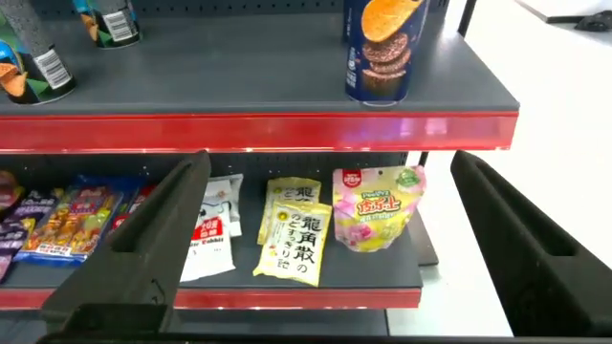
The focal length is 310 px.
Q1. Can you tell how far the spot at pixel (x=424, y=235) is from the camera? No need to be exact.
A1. Depth: 47 inches.

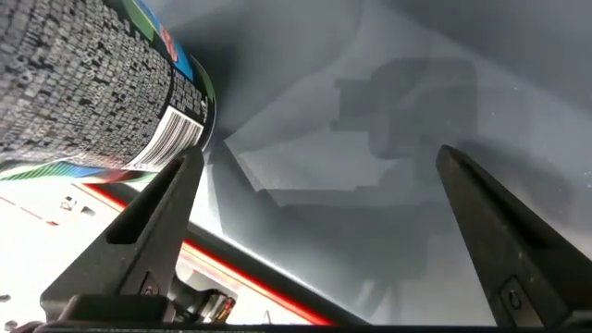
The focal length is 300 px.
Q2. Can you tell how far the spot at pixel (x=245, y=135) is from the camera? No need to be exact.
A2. Depth: 6 inches.

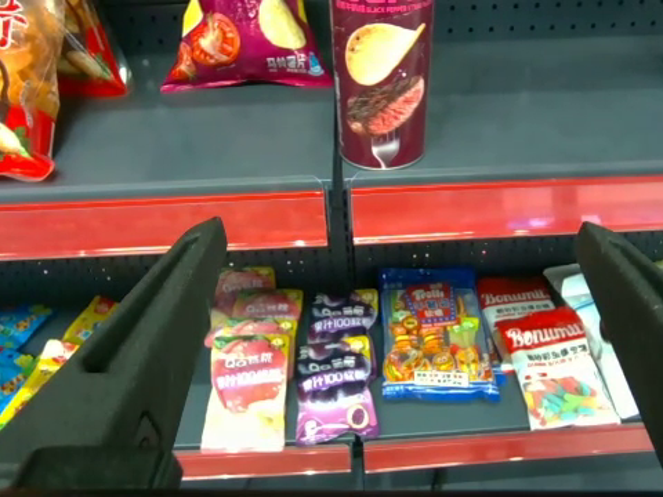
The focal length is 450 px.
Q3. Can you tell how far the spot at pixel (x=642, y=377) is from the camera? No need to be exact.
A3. Depth: 4 inches.

